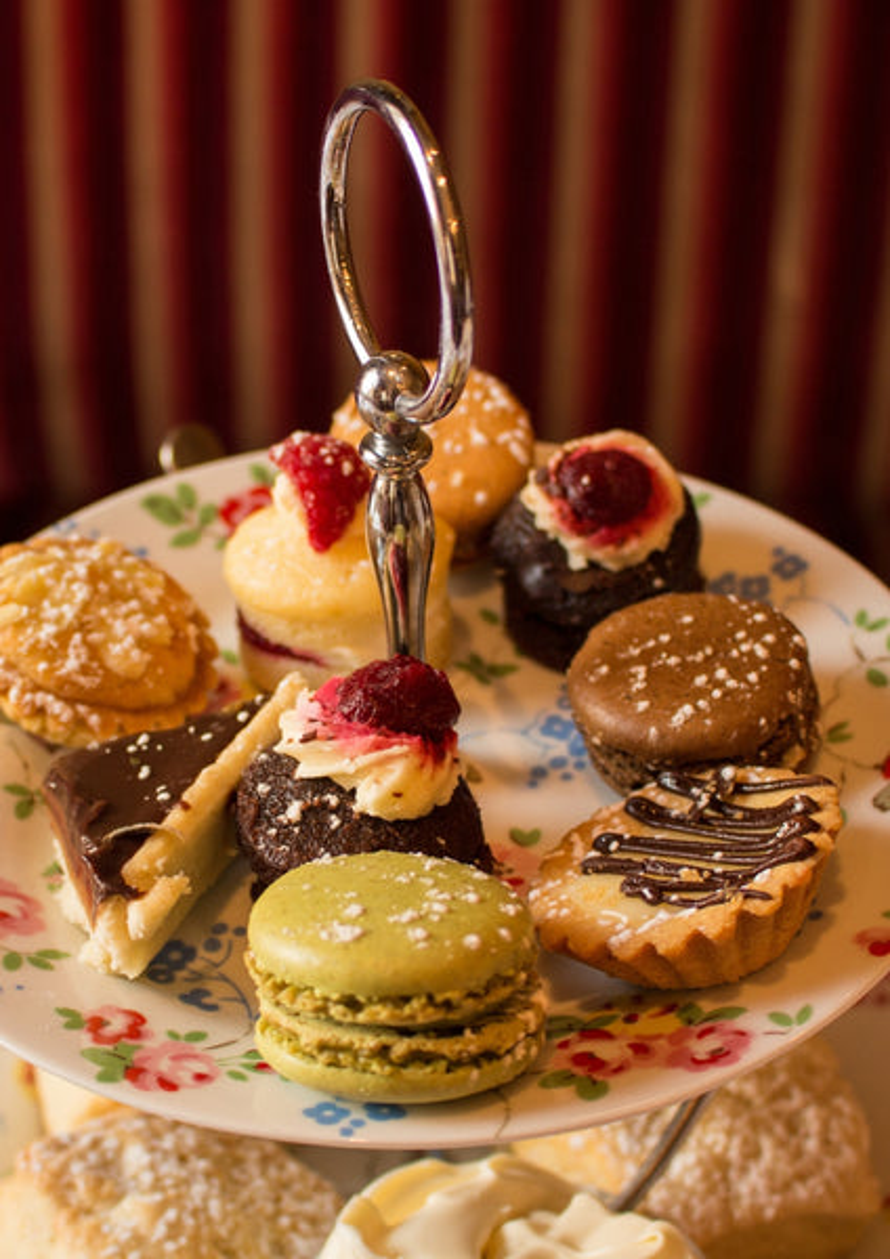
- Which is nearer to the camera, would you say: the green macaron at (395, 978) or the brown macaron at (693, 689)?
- the green macaron
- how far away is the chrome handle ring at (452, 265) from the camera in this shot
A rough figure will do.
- 364 mm
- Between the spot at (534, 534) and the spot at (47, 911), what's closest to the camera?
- the spot at (47, 911)
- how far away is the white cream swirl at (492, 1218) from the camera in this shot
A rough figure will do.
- 412 mm
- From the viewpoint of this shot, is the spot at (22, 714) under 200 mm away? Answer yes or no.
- no
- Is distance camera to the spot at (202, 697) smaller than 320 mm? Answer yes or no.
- no
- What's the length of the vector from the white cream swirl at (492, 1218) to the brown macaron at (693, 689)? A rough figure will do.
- 101 mm
